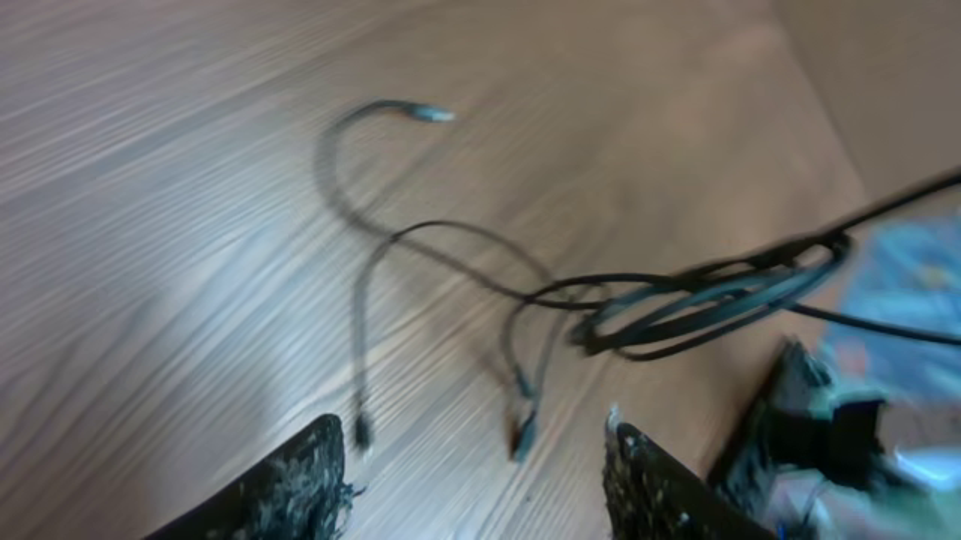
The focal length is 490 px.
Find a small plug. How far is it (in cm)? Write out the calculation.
Position in the image: (526, 434)
Endpoints: (519, 462), (528, 415)
Span in pixels = √((528 − 519)² + (462 − 415)²) = 48 px
Actual span ≈ 4.2 cm
Distance from the camera = focal length × actual span / span in pixels = 490 × 4.2 / 48 = 42.9 cm
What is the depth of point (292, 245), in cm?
36.9
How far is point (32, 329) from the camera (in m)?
0.29
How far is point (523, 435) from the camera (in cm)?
44.3
